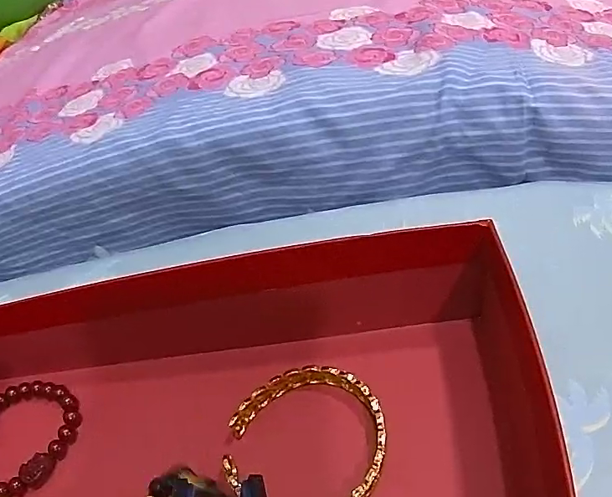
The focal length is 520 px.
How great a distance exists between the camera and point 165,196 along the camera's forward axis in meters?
0.29

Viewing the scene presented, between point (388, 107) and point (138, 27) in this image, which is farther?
point (138, 27)

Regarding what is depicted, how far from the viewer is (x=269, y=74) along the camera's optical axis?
31.1 centimetres

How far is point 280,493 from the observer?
6.14 inches

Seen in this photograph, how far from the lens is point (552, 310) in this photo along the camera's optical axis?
187mm

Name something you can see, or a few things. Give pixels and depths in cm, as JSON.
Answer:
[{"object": "open cuff", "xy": [321, 443], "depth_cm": 16.7}]

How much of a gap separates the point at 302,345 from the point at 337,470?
5.3cm

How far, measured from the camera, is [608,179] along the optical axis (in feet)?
0.83

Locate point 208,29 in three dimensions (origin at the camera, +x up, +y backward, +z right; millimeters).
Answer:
(187, -405, -73)

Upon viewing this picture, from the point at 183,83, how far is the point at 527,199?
0.740ft

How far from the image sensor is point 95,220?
0.30 m

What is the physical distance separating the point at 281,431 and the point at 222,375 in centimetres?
3.6

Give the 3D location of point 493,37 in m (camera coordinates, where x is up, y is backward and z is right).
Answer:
(0.140, -0.300, 0.123)

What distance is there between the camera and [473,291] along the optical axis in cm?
18.0

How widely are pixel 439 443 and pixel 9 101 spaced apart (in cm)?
45.9

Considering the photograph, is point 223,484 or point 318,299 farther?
point 318,299

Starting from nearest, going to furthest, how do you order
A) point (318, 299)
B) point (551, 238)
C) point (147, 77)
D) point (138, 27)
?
point (318, 299)
point (551, 238)
point (147, 77)
point (138, 27)

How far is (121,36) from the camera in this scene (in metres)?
0.46
